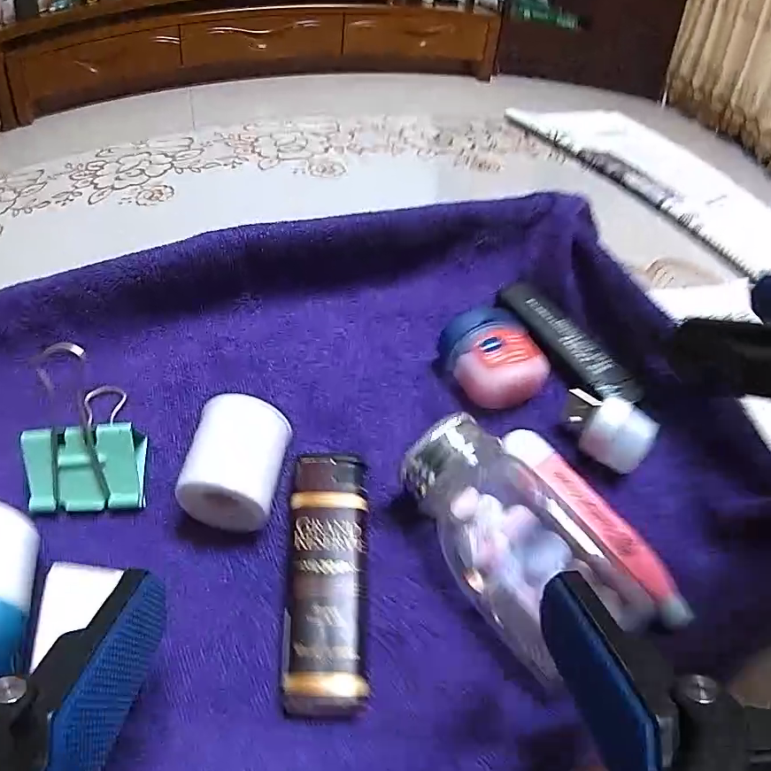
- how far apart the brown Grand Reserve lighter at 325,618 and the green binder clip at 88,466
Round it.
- 4in
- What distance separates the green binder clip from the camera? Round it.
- 6in
